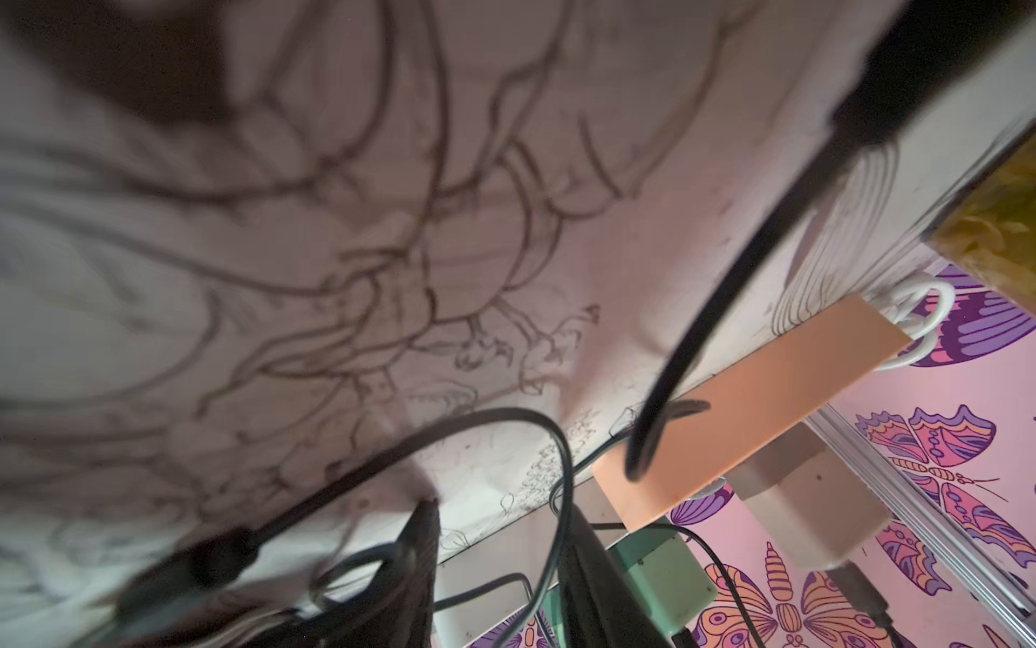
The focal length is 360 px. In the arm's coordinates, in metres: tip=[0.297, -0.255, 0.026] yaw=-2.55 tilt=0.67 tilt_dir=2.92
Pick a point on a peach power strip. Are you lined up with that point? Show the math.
Peach power strip: at (775, 387)
Going straight down, the gripper lands at: (480, 478)
Error right in the image ≈ 0.132 m
Error up in the image ≈ -0.038 m (measured parallel to the ground, though from here the point appears above the landing spot)
Image right, in the arm's axes = (cos(yaw), sin(yaw)) = (cos(-2.55), sin(-2.55)) = (-0.830, -0.558)
Image up, in the arm's axes = (-sin(yaw), cos(yaw)) = (0.558, -0.830)
Move = error right × image right + error up × image up = 0.132 × (-0.830, -0.558) + (-0.038) × (0.558, -0.830) = (-0.131, -0.042) m
Target = tip + move = (0.297, -0.255) + (-0.131, -0.042) = (0.166, -0.297) m
Length of the move = √((-0.131)² + (-0.042)²) = 0.138 m
Lined up (within 0.02 m)? 0.138 ≥ 0.02, so no
